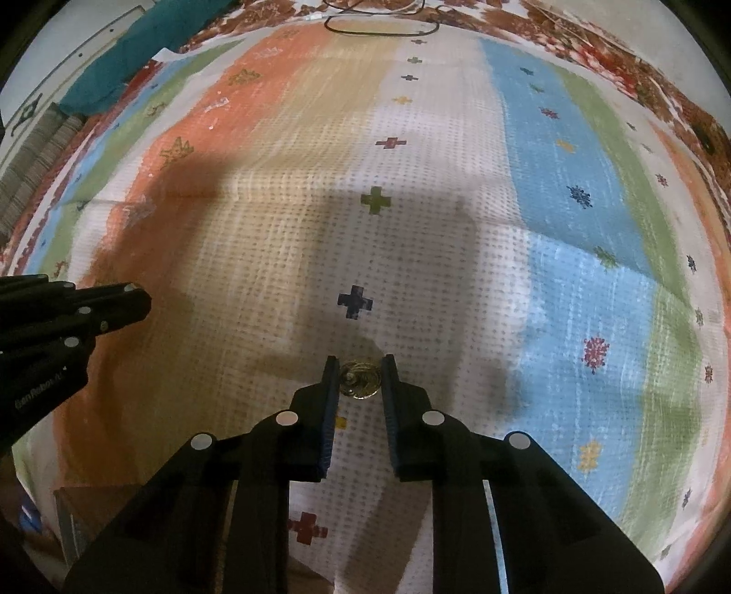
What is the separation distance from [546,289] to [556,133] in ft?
0.558

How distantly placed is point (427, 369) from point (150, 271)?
181 millimetres

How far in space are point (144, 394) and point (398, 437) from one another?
149 millimetres

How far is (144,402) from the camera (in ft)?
0.393

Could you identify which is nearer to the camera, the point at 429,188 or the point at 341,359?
the point at 341,359

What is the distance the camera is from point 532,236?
0.130 meters

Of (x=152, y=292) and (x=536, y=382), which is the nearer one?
(x=536, y=382)

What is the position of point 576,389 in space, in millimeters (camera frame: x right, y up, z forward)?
(110, -47, 110)

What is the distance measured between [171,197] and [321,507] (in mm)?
228

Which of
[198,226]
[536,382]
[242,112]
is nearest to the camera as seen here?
[536,382]

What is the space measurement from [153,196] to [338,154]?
6.17 inches

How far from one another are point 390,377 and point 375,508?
65 mm

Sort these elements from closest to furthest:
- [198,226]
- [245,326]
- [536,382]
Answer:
[536,382] → [245,326] → [198,226]

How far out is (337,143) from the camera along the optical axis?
17.1cm

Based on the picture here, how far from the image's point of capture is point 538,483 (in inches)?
1.95

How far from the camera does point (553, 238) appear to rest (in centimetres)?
13.2

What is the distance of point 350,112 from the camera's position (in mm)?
183

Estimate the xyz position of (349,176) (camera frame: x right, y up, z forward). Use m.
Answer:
(-0.009, 0.072, 0.155)

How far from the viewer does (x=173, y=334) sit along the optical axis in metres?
0.135

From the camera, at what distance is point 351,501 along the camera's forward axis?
0.103m

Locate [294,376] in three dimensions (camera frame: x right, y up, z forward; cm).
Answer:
(-3.3, -3.6, 12.5)

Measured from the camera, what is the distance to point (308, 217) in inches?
5.91
